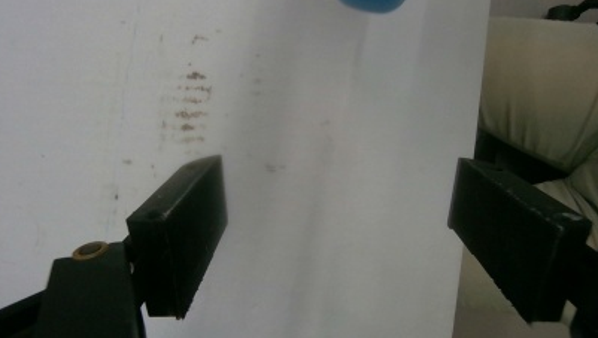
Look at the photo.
Query: Now find how far the point at (x=221, y=36) is from the point at (x=67, y=58). I need it in inches. Digits only.
Result: 5.5
Query: Let me check the distance from the point at (x=409, y=250) to the point at (x=91, y=325). I need it in inches. Digits only.
Result: 9.3
Query: Give the depth of the point at (x=409, y=250) relative to the camera. I need it in inches. Digits only.
Result: 9.9
Query: Please tell me the depth of the point at (x=67, y=58) as seen from the camera. I need it in inches. Digits only.
Result: 11.2
Query: Is the point at (x=91, y=325) in front of the point at (x=221, y=36), as seen from the camera? Reply YES or NO.
Result: YES
Query: Camera distance of the point at (x=343, y=279)? I need it in inches. Digits only.
Result: 10.0
Query: Of the point at (x=388, y=137) and the point at (x=82, y=276), which lies nearer to the camera?
Result: point at (x=82, y=276)
Query: Estimate the distance that separates the point at (x=82, y=276) and the point at (x=343, y=279). I need it in inches. Digits only.
Result: 8.6
